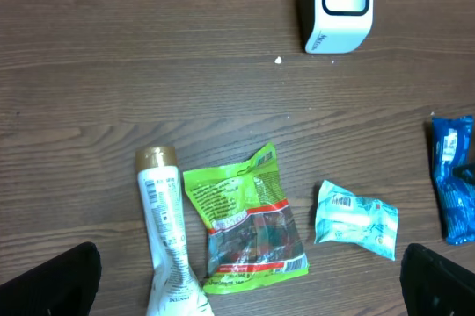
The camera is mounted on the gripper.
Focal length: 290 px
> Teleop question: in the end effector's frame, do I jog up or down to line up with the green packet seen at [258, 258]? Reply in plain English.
You'd move down.
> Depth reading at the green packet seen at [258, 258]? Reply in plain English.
Close to 0.344 metres.
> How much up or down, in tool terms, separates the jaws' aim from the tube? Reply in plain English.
That's 0.191 metres down, gripper frame.
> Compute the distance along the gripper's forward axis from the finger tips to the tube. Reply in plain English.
Roughly 0.134 metres ahead of the tips.
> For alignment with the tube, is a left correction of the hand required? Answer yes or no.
Yes
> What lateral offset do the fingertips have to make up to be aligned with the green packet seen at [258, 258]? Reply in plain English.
0.015 metres to the right, roughly.
